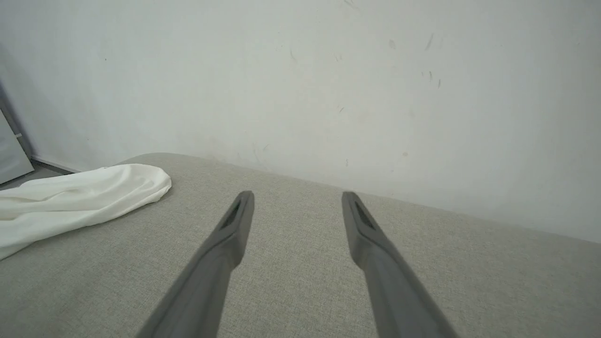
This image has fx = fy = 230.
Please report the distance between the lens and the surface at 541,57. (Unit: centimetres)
35.3 centimetres
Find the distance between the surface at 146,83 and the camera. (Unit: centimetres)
70.2 centimetres
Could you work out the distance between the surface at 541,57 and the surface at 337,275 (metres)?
0.472 metres
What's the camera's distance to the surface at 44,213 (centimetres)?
31.3 centimetres
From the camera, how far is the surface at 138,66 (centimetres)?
68.4 centimetres
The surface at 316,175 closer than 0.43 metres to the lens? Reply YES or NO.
NO
